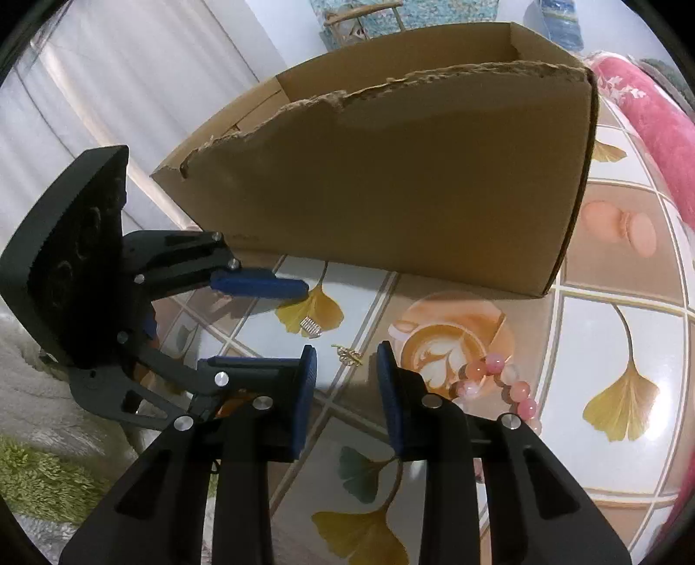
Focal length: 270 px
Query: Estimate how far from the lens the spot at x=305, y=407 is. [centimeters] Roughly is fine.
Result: 9 cm or so.
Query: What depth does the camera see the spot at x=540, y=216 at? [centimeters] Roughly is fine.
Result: 7 cm or so.
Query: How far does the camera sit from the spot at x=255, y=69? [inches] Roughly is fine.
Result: 46 in.
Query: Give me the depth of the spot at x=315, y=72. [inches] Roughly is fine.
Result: I'd say 9 in.
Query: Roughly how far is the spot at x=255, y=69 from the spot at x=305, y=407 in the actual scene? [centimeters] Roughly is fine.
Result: About 182 cm.
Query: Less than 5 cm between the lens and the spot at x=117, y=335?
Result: No
